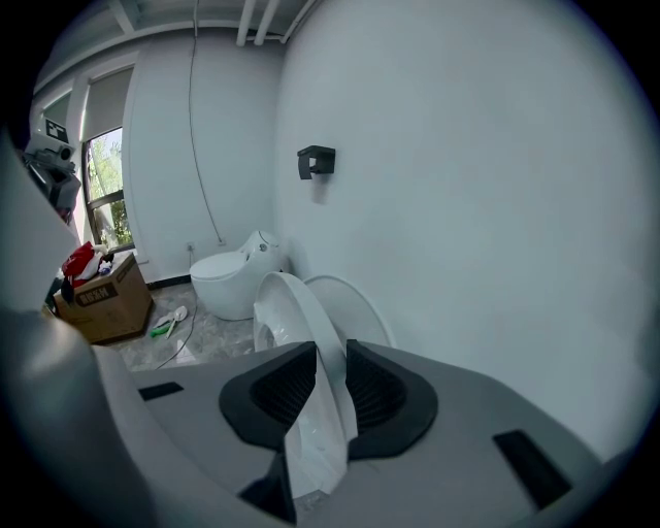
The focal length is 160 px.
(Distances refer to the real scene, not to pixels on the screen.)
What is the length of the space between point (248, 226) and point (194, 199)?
59.3cm

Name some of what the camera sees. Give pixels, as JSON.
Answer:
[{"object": "seat", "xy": [298, 320]}]

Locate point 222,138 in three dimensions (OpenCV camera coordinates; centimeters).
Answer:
(-97.9, -114.0, 100.5)

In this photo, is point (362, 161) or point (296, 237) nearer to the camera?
point (362, 161)

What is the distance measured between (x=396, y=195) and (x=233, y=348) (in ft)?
3.905

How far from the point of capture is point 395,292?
1.442 ft

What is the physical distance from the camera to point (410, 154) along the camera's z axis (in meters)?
0.313

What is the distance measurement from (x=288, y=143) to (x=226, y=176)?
71.0cm

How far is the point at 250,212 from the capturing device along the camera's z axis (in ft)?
4.695

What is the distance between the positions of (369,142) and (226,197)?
1.436 m

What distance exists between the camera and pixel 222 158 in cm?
108.8

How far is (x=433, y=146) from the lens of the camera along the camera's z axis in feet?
0.858

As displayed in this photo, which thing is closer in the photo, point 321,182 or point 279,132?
point 321,182

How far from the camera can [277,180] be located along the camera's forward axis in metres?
1.234

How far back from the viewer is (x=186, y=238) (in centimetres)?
121.6

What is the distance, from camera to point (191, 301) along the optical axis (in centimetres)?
112.8

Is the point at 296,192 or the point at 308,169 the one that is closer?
the point at 308,169

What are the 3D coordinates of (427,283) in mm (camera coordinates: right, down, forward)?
(241, 46, 349)
